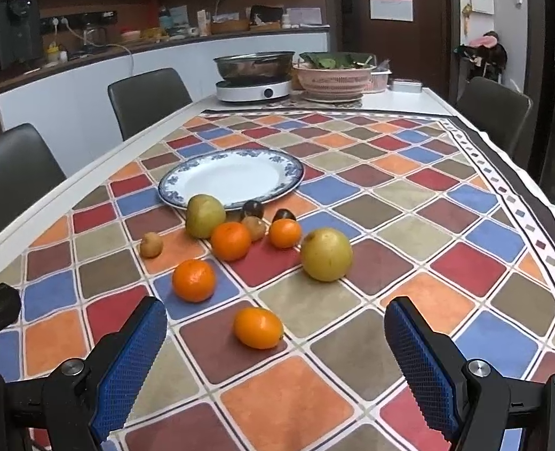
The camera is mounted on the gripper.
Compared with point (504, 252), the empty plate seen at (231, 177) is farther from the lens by 192 millimetres.
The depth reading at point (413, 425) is 174 millimetres.
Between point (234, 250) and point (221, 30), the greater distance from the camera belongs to point (221, 30).
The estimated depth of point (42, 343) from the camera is 236 millimetres.
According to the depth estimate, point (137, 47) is 1379 millimetres from the camera.
